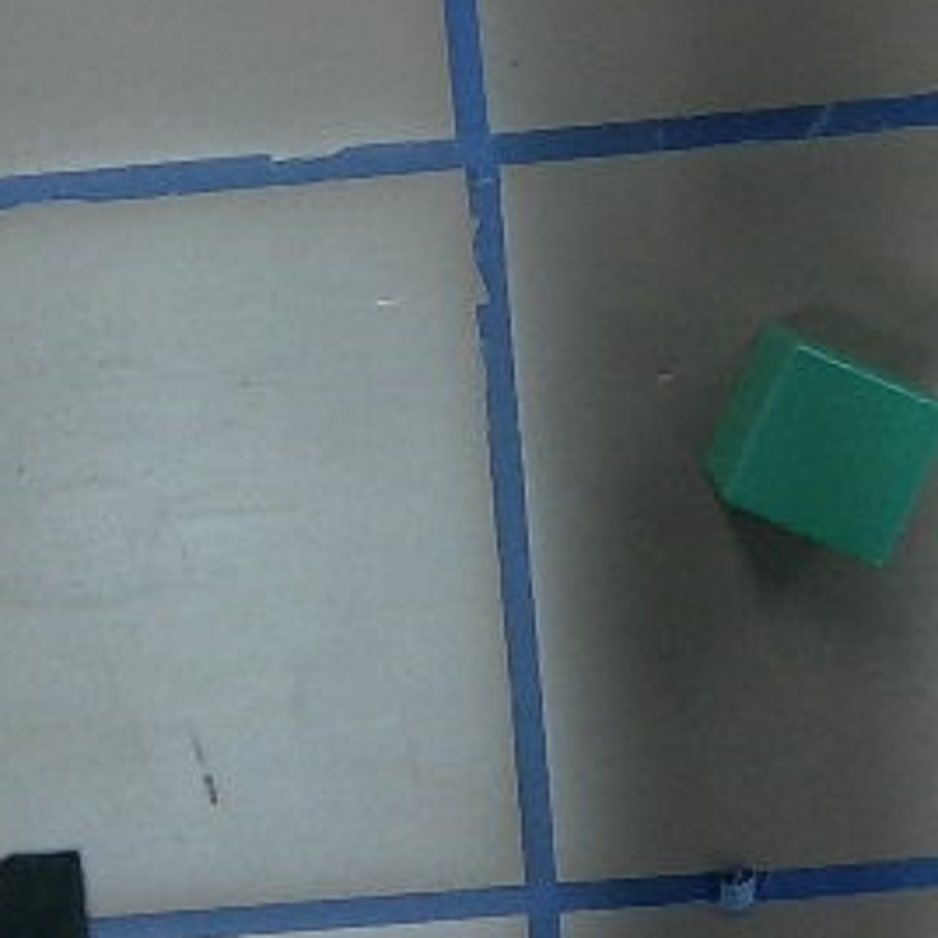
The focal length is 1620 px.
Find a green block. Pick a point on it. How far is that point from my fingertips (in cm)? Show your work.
Where the fingertips would meet: at (569, 879), depth: about 16.0 cm
Green block: at (827, 446), depth: about 44.7 cm
Forward = object depth - fingertip depth = 44.7 - 16.0 = 28.7 cm
Right of the fingertips: about 9.3 cm
Down from the fingertips: about -1.6 cm
Total distance = sqrt(forward^2 + right^2 + down^2) = sqrt(28.7^2 + 9.3^2 + (-1.6)^2) = 30.2 cm
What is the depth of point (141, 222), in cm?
49.7
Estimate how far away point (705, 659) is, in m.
0.508
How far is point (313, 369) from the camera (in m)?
0.500
